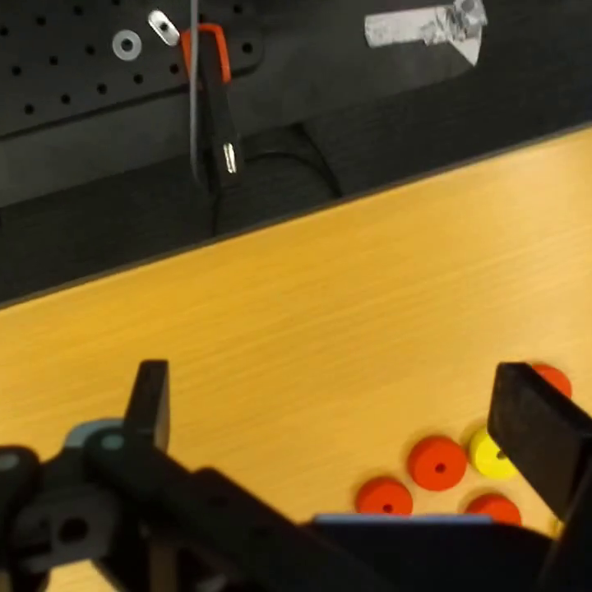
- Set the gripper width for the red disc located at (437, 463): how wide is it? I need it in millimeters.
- For the red disc located at (437, 463), the width is 38 mm.
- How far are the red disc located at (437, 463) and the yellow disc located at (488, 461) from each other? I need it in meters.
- The estimated distance from the yellow disc located at (488, 461) to the red disc located at (437, 463) is 0.037 m.
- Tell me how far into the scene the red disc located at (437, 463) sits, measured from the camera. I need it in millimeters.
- The red disc located at (437, 463) is at a depth of 394 mm.
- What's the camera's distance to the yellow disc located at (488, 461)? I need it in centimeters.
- Relative to the camera, the yellow disc located at (488, 461) sits at a depth of 40.0 cm.
